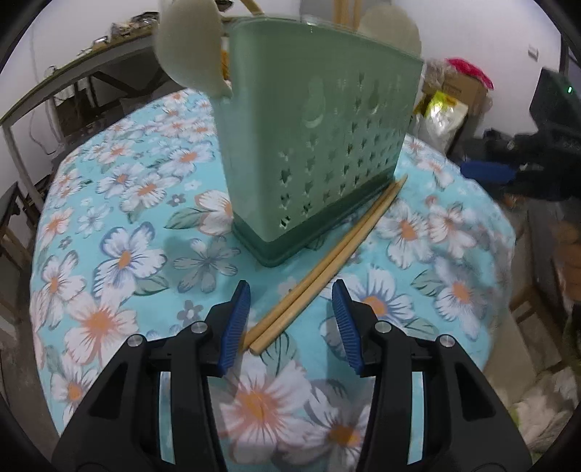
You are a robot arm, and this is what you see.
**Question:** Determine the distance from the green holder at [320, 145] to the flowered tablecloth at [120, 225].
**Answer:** 18.1 cm.

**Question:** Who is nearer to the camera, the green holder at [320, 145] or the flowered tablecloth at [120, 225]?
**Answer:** The green holder.

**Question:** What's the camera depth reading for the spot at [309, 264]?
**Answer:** 15.0 cm.

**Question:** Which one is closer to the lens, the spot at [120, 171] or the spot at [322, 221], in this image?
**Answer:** The spot at [322, 221].

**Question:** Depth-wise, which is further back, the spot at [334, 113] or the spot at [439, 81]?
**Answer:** The spot at [439, 81].

